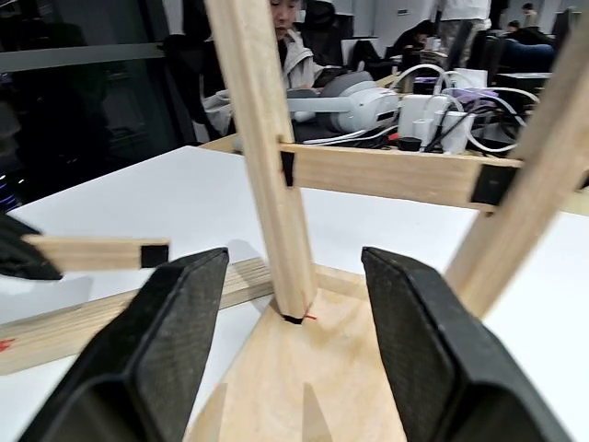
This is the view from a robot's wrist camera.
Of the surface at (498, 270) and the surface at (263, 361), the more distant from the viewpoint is the surface at (263, 361).
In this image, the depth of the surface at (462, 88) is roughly 84.8 cm.
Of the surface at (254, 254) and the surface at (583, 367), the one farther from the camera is the surface at (254, 254).
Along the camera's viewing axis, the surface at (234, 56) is 13.7 cm out.
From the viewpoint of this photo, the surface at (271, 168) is 15.8 cm away.
